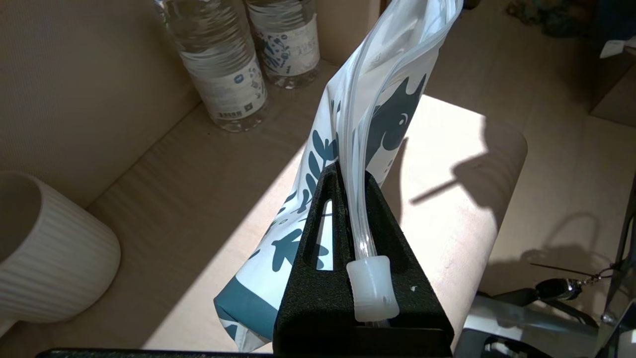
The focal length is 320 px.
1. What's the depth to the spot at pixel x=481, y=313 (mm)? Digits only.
695
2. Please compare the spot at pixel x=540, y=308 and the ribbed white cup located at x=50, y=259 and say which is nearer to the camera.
ribbed white cup located at x=50, y=259
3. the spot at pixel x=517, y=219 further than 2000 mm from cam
No
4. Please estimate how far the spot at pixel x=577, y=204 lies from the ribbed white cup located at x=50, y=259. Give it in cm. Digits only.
131.3
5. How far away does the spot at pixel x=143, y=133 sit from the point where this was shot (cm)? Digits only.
34.0
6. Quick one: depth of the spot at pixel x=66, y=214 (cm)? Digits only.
23.3
